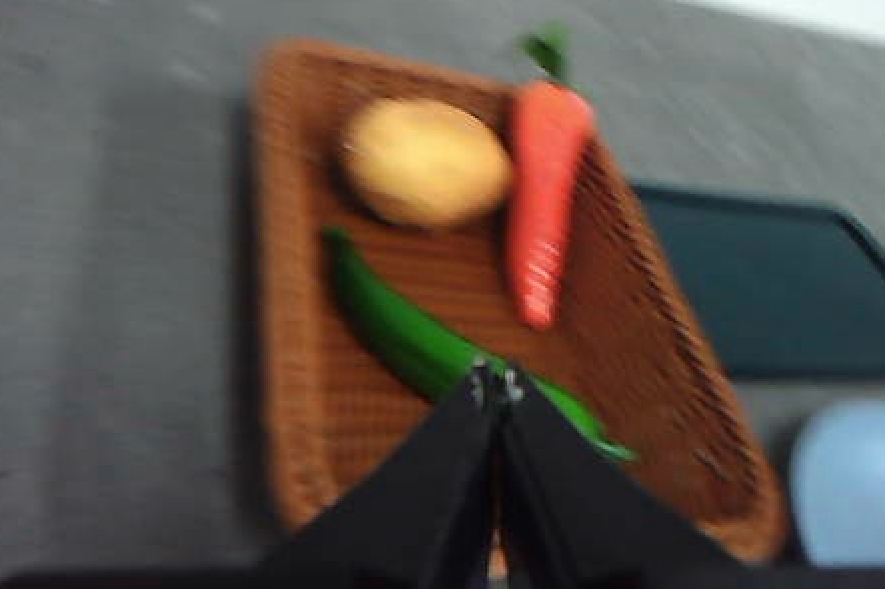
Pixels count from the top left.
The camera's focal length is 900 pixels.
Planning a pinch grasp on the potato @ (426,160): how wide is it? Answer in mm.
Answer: About 63 millimetres
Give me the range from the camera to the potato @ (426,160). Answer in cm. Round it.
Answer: About 43 centimetres
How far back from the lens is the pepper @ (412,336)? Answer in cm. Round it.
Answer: About 37 centimetres
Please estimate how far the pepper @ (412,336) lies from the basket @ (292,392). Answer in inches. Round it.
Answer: About 3 inches
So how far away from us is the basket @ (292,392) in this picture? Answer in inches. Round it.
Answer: About 12 inches
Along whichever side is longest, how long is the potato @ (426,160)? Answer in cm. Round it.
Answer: About 9 centimetres
